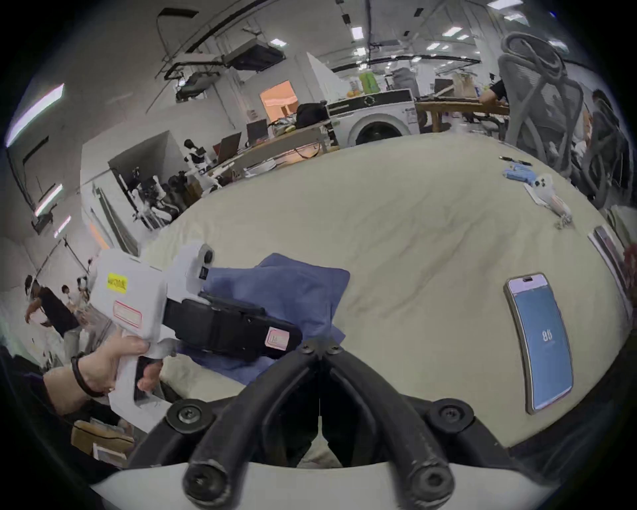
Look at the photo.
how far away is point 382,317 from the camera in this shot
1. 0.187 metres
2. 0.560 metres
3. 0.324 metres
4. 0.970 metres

1.

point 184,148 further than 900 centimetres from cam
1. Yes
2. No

2.

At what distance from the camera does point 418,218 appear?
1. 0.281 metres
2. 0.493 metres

1.

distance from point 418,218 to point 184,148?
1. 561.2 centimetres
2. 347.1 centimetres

1.

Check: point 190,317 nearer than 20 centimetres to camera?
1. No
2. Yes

2.

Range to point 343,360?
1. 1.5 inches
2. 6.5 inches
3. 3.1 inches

3.

